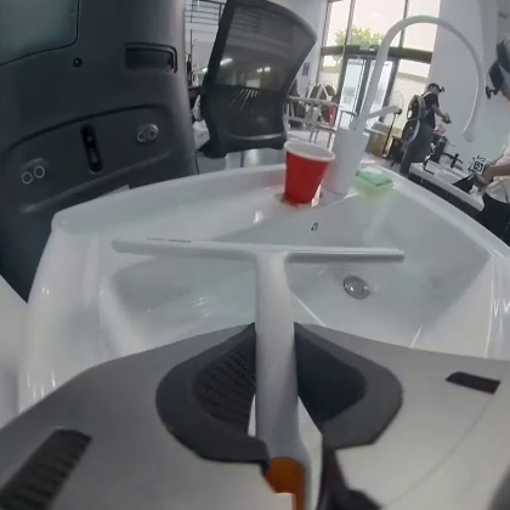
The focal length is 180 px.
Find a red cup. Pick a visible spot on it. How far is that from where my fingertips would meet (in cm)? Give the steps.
Where the fingertips would meet: at (284, 316), depth ≈ 11.0 cm
Red cup: at (309, 160), depth ≈ 22.5 cm
Forward = object depth - fingertip depth = 22.5 - 11.0 = 11.5 cm
Right of the fingertips ≈ 4.0 cm
Down from the fingertips ≈ -14.6 cm
Straight-line distance = √(forward² + right² + down²) = √(11.5² + 4.0² + (-14.6)²) = 19.0 cm
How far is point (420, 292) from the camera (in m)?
0.337
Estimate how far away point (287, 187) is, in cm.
27.2
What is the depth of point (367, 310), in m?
0.315
